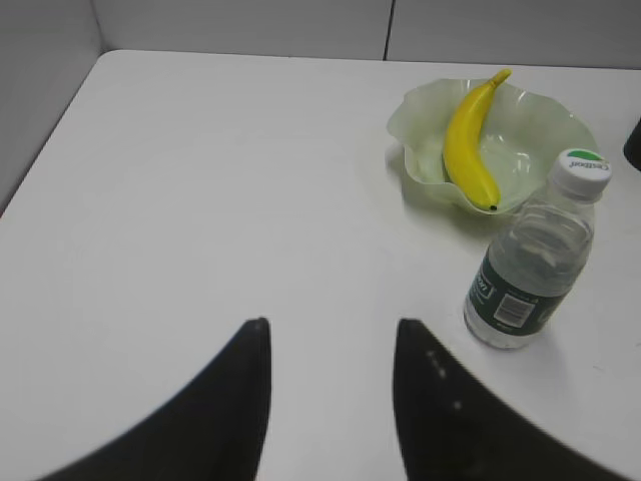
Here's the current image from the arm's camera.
Q1. What distance separates the bottle located at 528,266 from pixel 245,185?
A1. 29.5cm

Q2. quick check: pixel 143,293 or the bottle located at 528,266 closer to cam?
A2. The bottle located at 528,266

Q3. Figure out the depth difference between pixel 415,133 and the closer pixel 211,368
A3. 45.8cm

Q4. Please tell me the depth of pixel 274,273 as seen from the camera.
A4. 44.1cm

